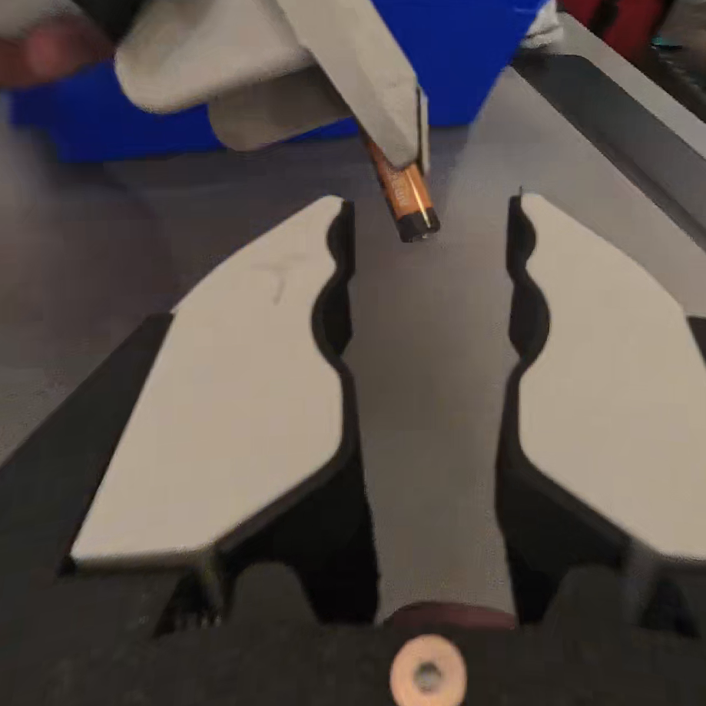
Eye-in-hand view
- Depth to the spot at pixel <303, 309>, please.
(A) 3.8 inches
(B) 2.2 inches
- (A)
- Tell me the distance between the camera and the spot at pixel <250, 182>.
(A) 62.6 inches
(B) 21.9 inches
(C) 37.0 inches
(D) 13.0 inches
- (D)
- Estimate how far from the lens the spot at pixel <527, 399> is.
(A) 3.1 inches
(B) 6.2 inches
(C) 1.5 inches
- (A)
- Would you say the spot at pixel <48, 25> is behind the spot at pixel <349, 443>, depth-wise, from the camera's view?
(A) No
(B) Yes
- (B)
